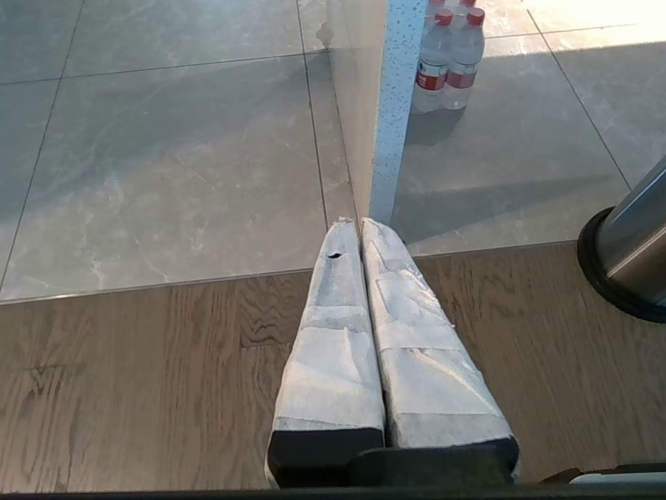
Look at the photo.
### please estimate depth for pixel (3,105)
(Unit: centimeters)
~106.5 cm.

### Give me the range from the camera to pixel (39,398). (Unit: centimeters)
~71.1 cm.

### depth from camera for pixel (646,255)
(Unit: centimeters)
~71.1 cm.

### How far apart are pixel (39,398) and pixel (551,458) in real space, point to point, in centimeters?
~80.9 cm.

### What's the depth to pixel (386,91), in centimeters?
~52.7 cm.

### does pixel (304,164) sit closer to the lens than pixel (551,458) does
No.

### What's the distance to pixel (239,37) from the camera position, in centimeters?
~119.9 cm.

